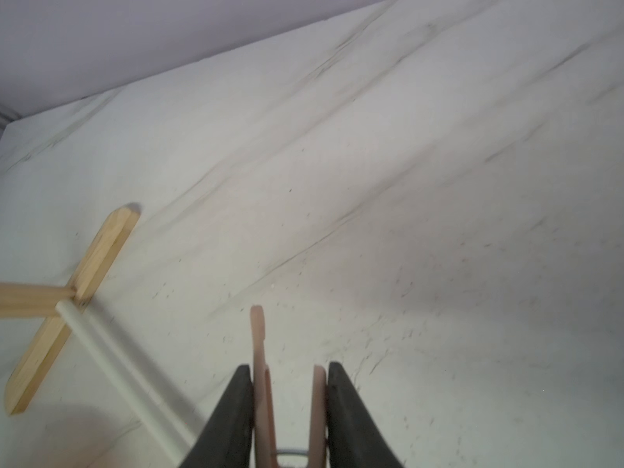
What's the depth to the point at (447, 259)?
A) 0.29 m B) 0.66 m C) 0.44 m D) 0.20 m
D
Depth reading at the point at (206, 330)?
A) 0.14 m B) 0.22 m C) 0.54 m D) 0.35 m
B
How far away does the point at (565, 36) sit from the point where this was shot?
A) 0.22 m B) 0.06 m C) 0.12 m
A
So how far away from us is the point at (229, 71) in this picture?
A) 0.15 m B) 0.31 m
B
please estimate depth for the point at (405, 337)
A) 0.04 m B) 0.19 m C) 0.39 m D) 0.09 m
B
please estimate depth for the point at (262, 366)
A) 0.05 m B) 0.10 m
B
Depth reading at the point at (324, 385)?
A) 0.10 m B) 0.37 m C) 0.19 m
A
